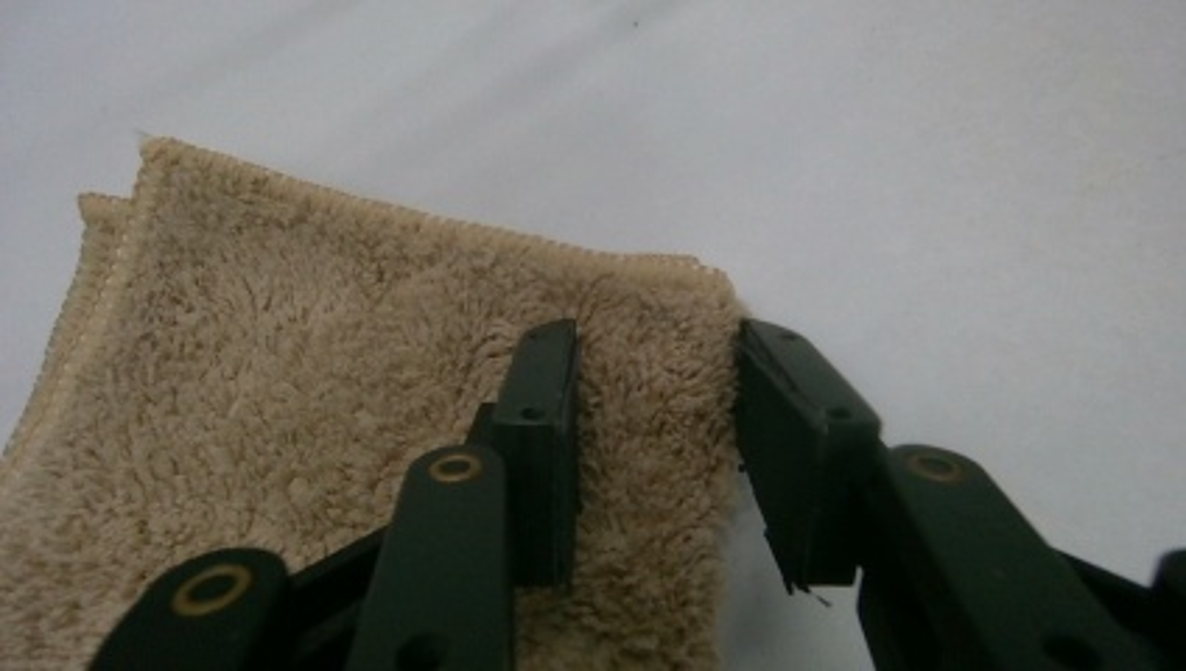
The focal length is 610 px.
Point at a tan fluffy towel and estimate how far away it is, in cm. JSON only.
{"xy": [295, 320], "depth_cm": 9.9}
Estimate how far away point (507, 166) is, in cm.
14.5
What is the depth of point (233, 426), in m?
0.093
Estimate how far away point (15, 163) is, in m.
0.154
